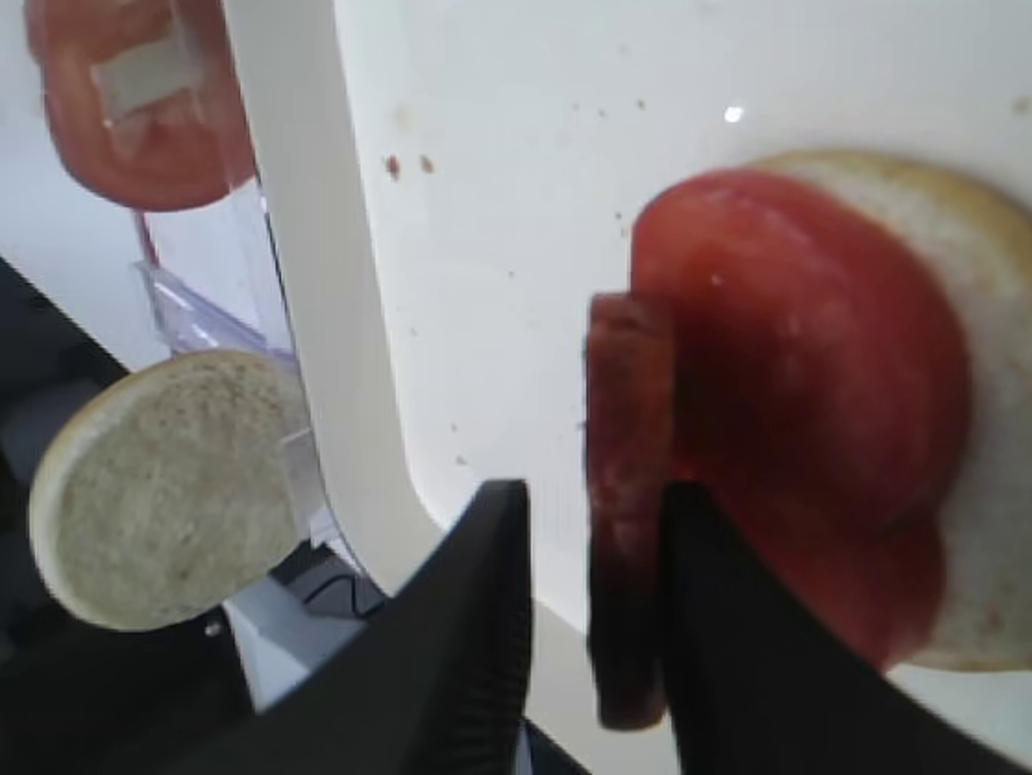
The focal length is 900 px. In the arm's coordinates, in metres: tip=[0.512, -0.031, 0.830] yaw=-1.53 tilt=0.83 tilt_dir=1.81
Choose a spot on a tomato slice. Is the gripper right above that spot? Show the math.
Tomato slice: at (814, 444)
Going straight down, the gripper lands at: (724, 406)
Gap right in the picture ≈ 0.016 m
Gap up in the picture ≈ 0.001 m
Picture right, in the arm's axes = (cos(yaw), sin(yaw)) = (cos(-1.53), sin(-1.53)) = (0.041, -0.999)
Picture up, in the arm's axes = (-sin(yaw), cos(yaw)) = (0.999, 0.041)
Move = gap right · picture right + gap up · picture up = 0.016 · (0.041, -0.999) + 0.001 · (0.999, 0.041) = (0.002, -0.016) m
New position = tip + move = (0.512, -0.031) + (0.002, -0.016) = (0.514, -0.047) m
Length of the move = √(0.002² + (-0.016)²) = 0.016 m
Lined up (within 0.02 m)? 0.016 < 0.02, so yes
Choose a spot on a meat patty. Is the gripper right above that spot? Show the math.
Meat patty: at (629, 507)
Going straight down, the gripper lands at: (724, 406)
Gap right in the picture ≈ 0.016 m (measured in the arm's xy plane; from this camera angle, the point appears left of the landing spot)
Gap up in the picture ≈ 0.013 m (measured in the arm's xy plane; from this camera angle, the point appears below the landing spot)
Picture right, in the arm's axes = (cos(yaw), sin(yaw)) = (cos(-1.53), sin(-1.53)) = (0.041, -0.999)
Picture up, in the arm's axes = (-sin(yaw), cos(yaw)) = (0.999, 0.041)
Move = gap right · picture right + gap up · picture up = 0.016 · (0.041, -0.999) + 0.013 · (0.999, 0.041) = (0.014, -0.015) m
New position = tip + move = (0.512, -0.031) + (0.014, -0.015) = (0.526, -0.046) m
Length of the move = √(0.014² + (-0.015)²) = 0.021 m
Lined up (within 0.02 m)? 0.021 ≥ 0.02, so no
